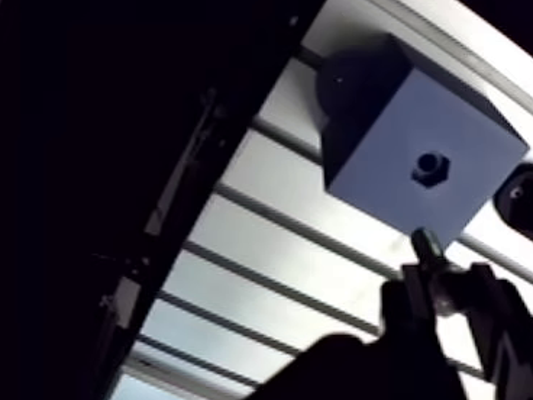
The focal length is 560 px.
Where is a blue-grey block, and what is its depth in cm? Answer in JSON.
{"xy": [413, 123], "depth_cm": 25.4}
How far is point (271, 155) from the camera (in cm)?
33.4
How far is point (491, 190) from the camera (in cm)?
27.6
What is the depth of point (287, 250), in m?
0.372
